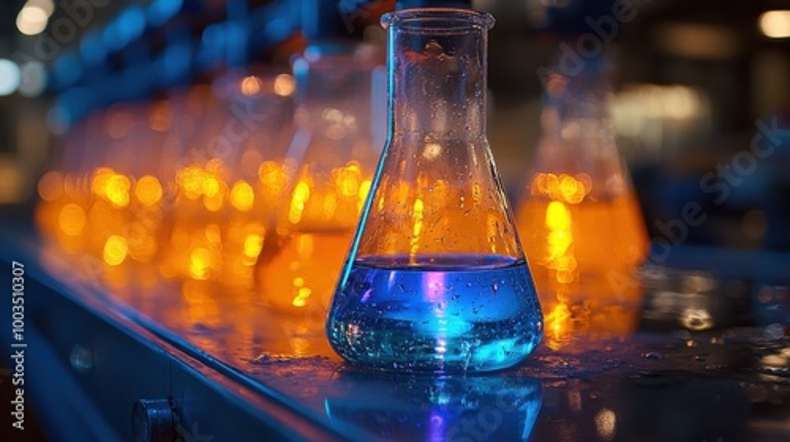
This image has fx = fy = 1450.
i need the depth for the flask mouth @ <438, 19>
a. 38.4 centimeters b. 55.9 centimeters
b. 55.9 centimeters
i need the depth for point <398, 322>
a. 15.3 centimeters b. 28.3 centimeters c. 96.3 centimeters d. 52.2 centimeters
d. 52.2 centimeters
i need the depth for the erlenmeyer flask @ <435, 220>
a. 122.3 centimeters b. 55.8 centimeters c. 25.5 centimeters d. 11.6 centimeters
b. 55.8 centimeters
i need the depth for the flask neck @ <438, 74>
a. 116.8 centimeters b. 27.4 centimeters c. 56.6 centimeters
c. 56.6 centimeters
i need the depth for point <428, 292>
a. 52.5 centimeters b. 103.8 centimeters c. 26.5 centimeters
a. 52.5 centimeters
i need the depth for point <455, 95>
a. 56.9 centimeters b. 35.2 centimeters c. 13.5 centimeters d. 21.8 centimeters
a. 56.9 centimeters
